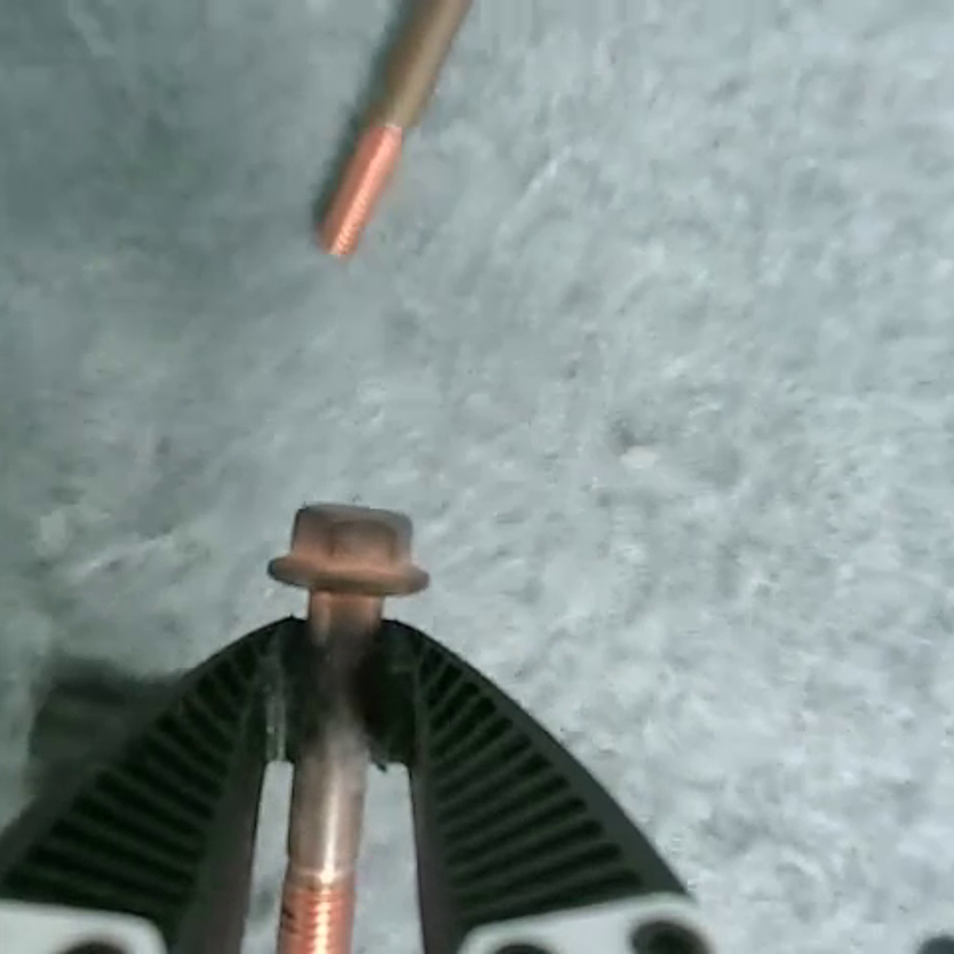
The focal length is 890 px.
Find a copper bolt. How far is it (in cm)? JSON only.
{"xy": [334, 599], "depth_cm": 11.7}
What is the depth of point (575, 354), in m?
0.195
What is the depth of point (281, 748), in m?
0.110
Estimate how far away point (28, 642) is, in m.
0.200
